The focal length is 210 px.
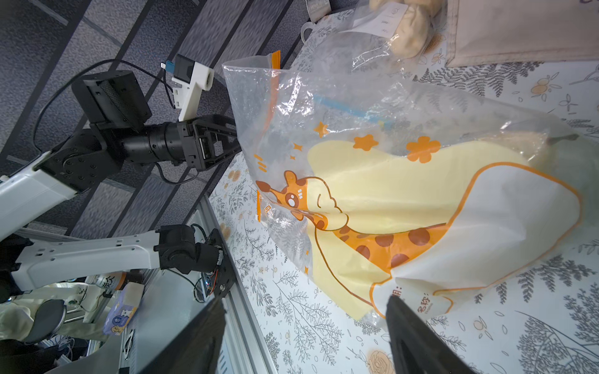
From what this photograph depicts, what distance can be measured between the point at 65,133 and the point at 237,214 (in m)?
0.471

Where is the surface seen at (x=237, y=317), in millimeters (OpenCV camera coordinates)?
(-135, 249, 434)

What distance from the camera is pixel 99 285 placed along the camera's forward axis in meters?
1.031

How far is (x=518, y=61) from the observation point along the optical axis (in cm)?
27.1

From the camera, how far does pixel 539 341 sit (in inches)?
7.17

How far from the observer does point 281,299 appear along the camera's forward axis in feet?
1.231

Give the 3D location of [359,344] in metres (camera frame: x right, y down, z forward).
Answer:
(0.074, 0.187, 0.269)

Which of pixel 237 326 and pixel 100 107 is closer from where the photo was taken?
pixel 100 107

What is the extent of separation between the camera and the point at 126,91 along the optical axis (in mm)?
284

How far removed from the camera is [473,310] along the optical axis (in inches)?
8.47

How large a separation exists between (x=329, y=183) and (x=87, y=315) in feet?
4.938

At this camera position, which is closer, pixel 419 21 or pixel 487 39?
pixel 487 39

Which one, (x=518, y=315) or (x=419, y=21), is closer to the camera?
(x=518, y=315)

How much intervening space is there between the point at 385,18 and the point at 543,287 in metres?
0.414

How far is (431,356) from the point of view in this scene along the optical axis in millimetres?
63

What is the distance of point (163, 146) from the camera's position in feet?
1.074

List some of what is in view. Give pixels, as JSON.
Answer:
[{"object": "pear", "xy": [584, 168]}]

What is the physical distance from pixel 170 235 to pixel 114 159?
20.4 centimetres
